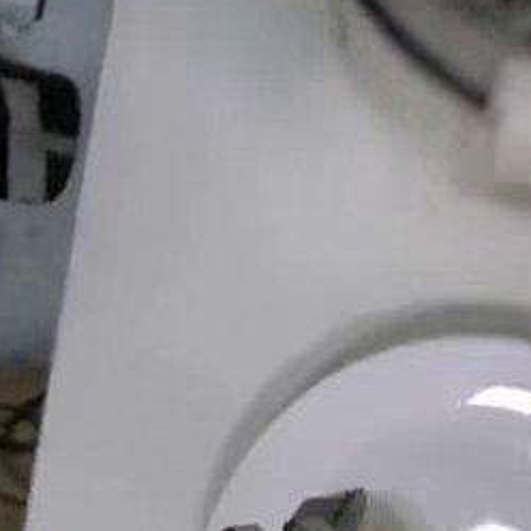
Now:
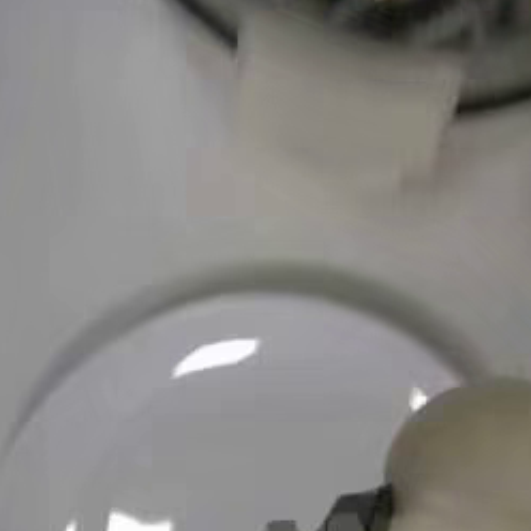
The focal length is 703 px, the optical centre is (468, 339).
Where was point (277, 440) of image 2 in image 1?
[468, 483]
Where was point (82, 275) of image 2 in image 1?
[270, 325]
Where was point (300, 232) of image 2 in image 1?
[479, 269]
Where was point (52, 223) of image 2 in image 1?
[239, 275]
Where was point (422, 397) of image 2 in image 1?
out of view
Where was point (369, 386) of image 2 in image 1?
out of view
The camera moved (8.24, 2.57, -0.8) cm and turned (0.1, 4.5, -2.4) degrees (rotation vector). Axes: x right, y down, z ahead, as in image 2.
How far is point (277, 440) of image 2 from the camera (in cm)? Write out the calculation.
Match in image 1: (468, 483)
Lens distortion: small
Without the rotation = (468, 483) rotated by (-0.1, -4.5, 2.4) degrees = (407, 483)
Parallax in x = 407 - 277 = 130 px
Pixels from centre = 407 - 468 = -61 px
Depth = (focal length * move right - pixels from centre * move ahead) / parallax = (703 * 8.24 - (-61) * (-0.8)) / 130 = (5792.72 - 48.8) / 130 = 5743.92 / 130 = 44.2 cm
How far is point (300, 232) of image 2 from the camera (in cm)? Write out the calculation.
Match in image 1: (479, 269)
Lens distortion: small
Without the rotation = (479, 269) rotated by (-0.1, -4.5, 2.4) degrees = (427, 269)
Parallax in x = 427 - 300 = 127 px
Pixels from centre = 427 - 468 = -41 px
Depth = (focal length * move right - pixels from centre * move ahead) / parallax = (703 * 8.24 - (-41) * (-0.8)) / 127 = (5792.72 - 32.8) / 127 = 5759.92 / 127 = 45.4 cm
